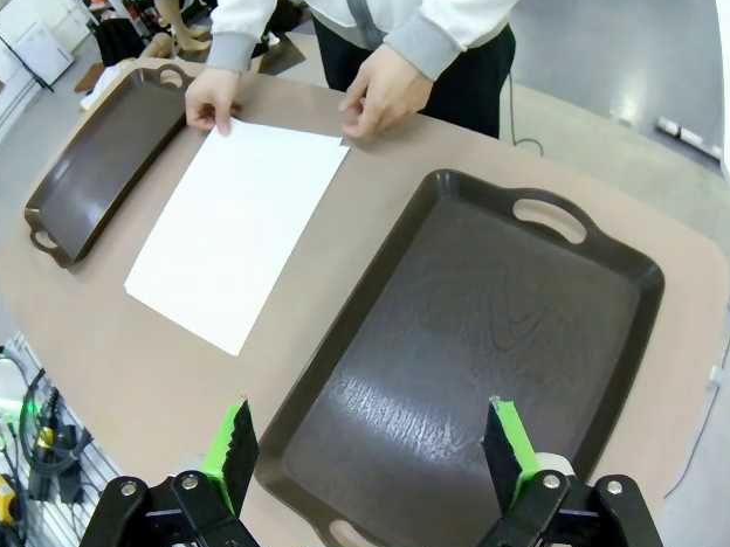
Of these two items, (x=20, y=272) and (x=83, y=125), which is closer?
(x=20, y=272)

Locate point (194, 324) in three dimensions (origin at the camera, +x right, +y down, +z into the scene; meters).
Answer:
(-0.207, 0.061, 0.481)

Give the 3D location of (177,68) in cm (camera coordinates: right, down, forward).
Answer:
(-34.8, -38.4, 66.4)

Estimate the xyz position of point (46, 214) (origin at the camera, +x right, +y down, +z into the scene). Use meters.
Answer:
(-0.617, -0.120, 0.644)

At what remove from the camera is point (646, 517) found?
7.0cm

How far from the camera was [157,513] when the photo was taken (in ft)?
0.279

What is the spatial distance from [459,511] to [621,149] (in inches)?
66.03

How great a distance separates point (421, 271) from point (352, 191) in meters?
0.139

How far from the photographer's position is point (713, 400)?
1.037m

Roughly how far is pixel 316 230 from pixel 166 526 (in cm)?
42.3

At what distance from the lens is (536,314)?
39.8cm

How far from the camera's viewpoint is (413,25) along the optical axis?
0.430m

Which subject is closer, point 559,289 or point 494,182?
point 559,289

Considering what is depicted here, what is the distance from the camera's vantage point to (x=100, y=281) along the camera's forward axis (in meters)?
0.546

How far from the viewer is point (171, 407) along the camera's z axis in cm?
44.6

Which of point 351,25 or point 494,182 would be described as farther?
point 351,25

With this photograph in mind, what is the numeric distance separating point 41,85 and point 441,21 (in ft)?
14.375

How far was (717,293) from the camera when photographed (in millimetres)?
362

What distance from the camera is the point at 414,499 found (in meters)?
0.354

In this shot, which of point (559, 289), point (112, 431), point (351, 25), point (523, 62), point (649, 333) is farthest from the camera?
point (523, 62)

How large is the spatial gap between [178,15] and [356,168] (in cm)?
236.4

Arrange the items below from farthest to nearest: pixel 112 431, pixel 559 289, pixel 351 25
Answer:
pixel 351 25 → pixel 112 431 → pixel 559 289

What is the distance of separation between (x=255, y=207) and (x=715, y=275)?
579mm
